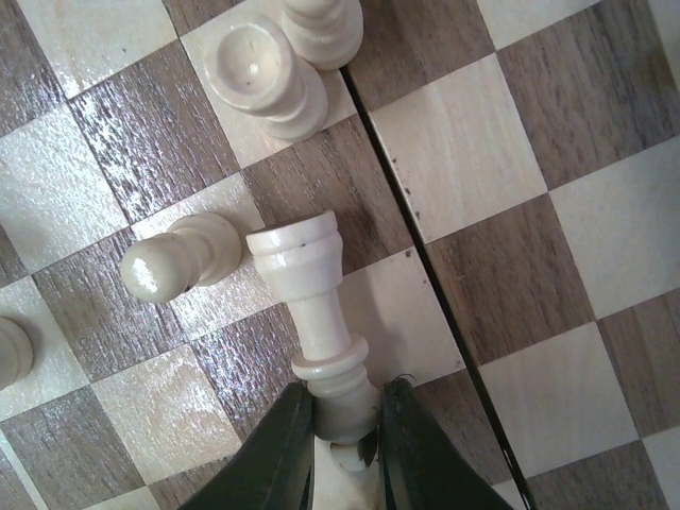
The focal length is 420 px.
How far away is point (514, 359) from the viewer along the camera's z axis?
9.3 cm

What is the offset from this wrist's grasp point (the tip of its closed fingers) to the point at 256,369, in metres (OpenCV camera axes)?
(-0.021, -0.006, 0.004)

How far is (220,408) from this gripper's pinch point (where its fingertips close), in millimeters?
32

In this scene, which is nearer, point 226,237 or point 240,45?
point 240,45

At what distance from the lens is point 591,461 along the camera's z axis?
96 millimetres

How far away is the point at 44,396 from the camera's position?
106mm

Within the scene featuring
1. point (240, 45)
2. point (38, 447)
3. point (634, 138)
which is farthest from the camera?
point (38, 447)

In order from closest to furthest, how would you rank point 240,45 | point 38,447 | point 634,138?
point 240,45 < point 634,138 < point 38,447

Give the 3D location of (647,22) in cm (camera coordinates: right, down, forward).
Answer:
(6.0, -4.5, 8.1)

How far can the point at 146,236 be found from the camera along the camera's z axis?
0.096 metres

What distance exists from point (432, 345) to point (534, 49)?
0.215 feet

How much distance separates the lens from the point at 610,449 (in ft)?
0.312

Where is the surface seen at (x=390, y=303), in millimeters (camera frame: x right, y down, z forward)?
(11, 11, 93)

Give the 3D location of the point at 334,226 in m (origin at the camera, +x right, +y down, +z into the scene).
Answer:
(-0.001, -0.005, 0.081)

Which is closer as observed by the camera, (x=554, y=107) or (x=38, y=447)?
(x=554, y=107)

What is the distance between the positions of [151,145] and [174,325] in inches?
1.66

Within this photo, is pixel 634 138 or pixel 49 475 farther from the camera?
pixel 49 475

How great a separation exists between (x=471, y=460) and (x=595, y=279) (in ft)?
0.166

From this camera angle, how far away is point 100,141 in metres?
0.093

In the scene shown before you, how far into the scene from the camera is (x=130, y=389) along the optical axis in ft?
0.339

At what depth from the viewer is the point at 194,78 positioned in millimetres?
89

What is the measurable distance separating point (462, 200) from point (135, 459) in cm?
10.4

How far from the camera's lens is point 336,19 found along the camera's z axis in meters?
0.068

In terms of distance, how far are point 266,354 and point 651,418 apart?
0.089 meters

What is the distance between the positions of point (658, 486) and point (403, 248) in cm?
8.1

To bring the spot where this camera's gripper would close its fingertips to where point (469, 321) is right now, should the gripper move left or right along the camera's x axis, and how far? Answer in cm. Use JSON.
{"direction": "right", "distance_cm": 2.8}

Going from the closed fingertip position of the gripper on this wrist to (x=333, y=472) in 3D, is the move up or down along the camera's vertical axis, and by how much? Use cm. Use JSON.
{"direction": "down", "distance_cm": 2.0}
